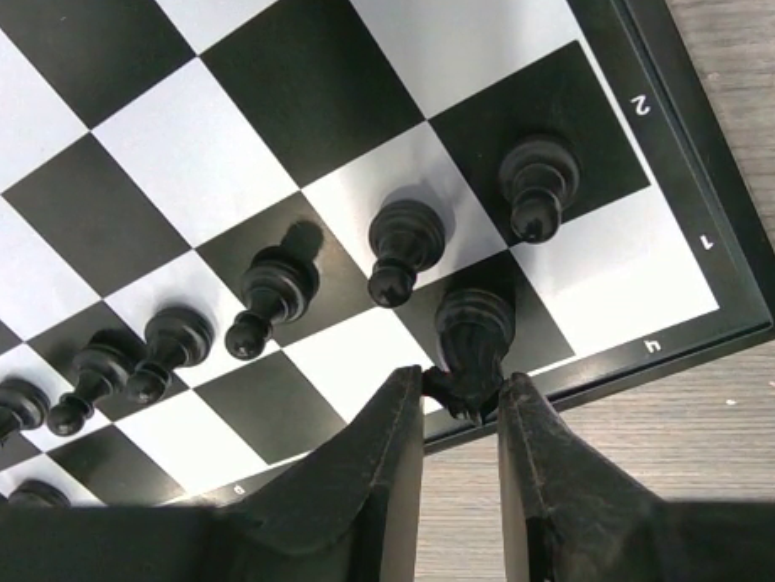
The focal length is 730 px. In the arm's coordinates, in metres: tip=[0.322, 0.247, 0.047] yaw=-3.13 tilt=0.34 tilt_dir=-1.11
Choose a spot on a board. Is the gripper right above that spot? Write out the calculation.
Board: pixel (132, 76)
Where the gripper would land: (458, 385)
Error right in the picture ≈ -0.066 m
Error up in the picture ≈ 0.057 m
Picture right, in the arm's axes = (cos(yaw), sin(yaw)) = (cos(-3.13), sin(-3.13)) = (-1.000, -0.012)
Picture up, in the arm's axes = (-sin(yaw), cos(yaw)) = (0.012, -1.000)
Move = error right · picture right + error up · picture up = -0.066 · (-1.000, -0.012) + 0.057 · (0.012, -1.000) = (0.067, -0.056) m
Goal = tip + move = (0.322, 0.247) + (0.067, -0.056) = (0.389, 0.191) m
Distance to move = √(0.067² + (-0.056)²) = 0.087 m
Lined up (within 0.02 m)? 0.087 ≥ 0.02, so no
